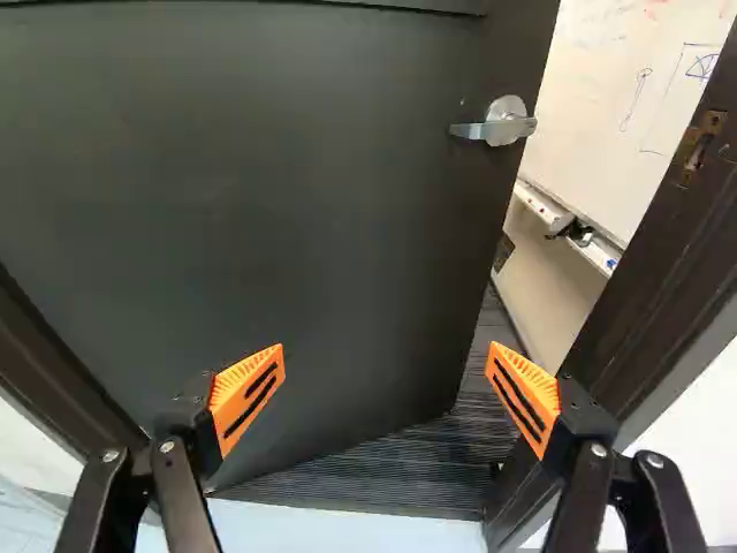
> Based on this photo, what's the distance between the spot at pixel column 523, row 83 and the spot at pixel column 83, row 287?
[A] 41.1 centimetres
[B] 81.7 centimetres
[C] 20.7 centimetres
[B]
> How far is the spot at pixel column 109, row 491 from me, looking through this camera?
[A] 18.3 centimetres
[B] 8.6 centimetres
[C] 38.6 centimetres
[B]
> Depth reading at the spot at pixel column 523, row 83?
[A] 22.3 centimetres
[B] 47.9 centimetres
[B]
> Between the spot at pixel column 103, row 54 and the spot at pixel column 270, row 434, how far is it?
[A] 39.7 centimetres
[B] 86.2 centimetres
[B]
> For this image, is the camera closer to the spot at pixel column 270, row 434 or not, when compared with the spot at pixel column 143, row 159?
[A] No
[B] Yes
[A]
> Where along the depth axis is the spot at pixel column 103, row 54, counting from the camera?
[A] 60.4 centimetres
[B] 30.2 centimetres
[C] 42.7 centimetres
[B]
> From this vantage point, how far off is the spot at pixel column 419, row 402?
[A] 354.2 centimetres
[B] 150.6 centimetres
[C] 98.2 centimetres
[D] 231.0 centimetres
[C]
